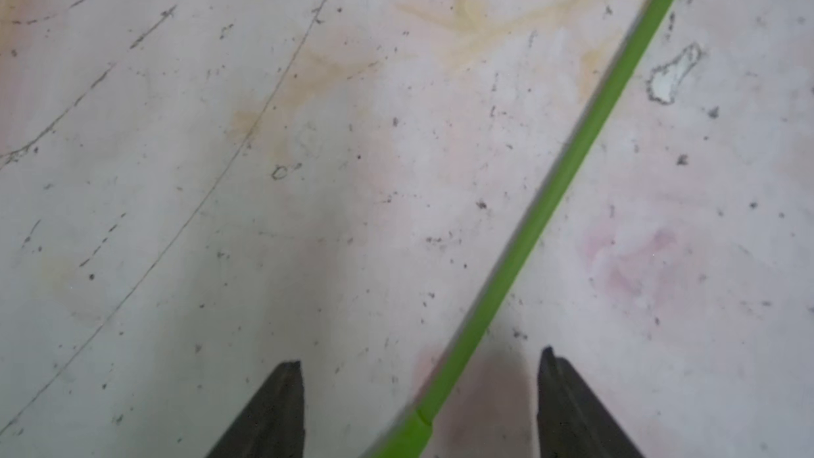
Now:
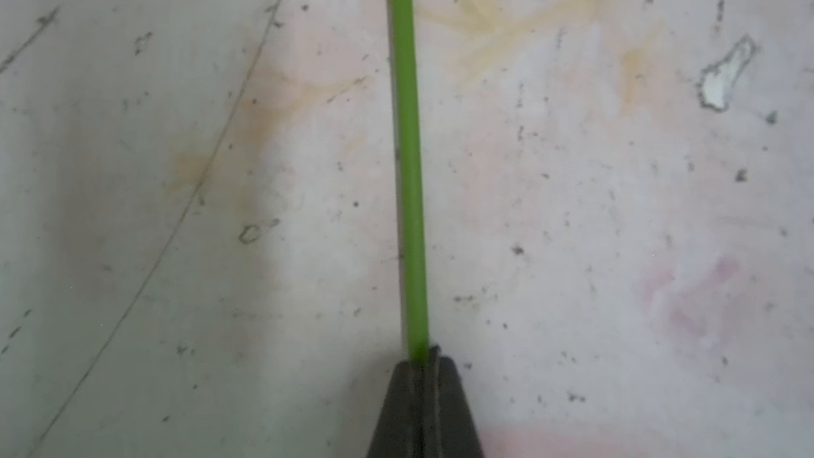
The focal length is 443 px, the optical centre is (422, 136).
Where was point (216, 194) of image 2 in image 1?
[260, 141]
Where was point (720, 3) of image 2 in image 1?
[671, 16]
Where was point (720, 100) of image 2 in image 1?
[666, 95]
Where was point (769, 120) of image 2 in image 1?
[711, 114]
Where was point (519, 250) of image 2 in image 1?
[482, 205]
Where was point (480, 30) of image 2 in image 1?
[468, 30]
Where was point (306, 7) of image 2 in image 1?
[340, 10]
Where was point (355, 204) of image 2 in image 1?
[358, 157]
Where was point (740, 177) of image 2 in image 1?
[681, 161]
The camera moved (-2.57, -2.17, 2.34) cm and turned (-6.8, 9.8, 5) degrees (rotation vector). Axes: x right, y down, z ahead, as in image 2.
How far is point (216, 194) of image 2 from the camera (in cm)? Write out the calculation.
Same point in image 1: (260, 141)
Lens distortion: small
Without the rotation = (260, 141) rotated by (6.8, -9.8, -5) degrees = (165, 105)
Parallax in y = 105 - 194 = -89 px
Pixels from centre = 105 - 136 = -31 px
Depth = (focal length * move down - pixels from centre * move ahead) / parallax = (443 * (-2.17) - (-31) * 2.34) / (-89) = (-961.31 - (-72.54)) / (-89) = -888.77 / (-89) = 10.0 cm
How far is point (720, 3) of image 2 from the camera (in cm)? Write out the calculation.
Same point in image 1: (671, 16)
Lens distortion: small, but non-square pixels can throw off triangulation
Depth by eye: about 10.3 cm
